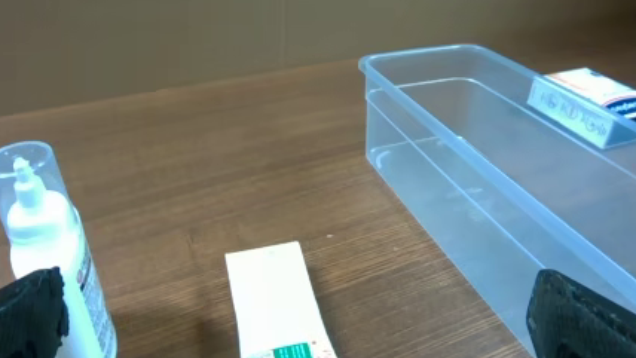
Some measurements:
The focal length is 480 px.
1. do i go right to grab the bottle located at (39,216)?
no
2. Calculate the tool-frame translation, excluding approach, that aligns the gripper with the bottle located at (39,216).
0.116 metres to the left / 0.059 metres down.
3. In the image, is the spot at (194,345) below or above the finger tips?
Below.
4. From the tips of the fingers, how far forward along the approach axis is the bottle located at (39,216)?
About 0.103 metres.
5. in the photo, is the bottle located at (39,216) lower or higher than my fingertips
Higher.
